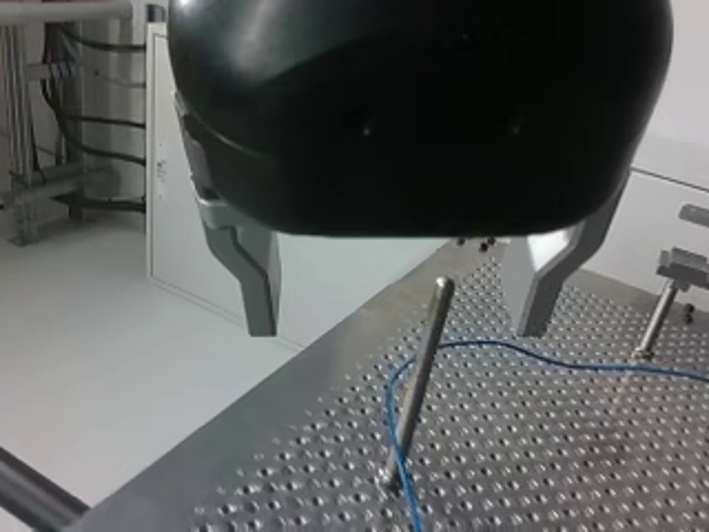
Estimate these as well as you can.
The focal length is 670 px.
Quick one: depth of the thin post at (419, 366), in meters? Its depth is about 0.407m.
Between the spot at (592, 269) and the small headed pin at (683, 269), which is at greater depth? I'd go with the spot at (592, 269).
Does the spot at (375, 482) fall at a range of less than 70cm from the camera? Yes.
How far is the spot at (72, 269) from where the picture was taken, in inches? 75.3in from the camera.
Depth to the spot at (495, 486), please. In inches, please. 18.4in or so.
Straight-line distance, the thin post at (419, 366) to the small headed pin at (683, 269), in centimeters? My estimate is 30.8cm.
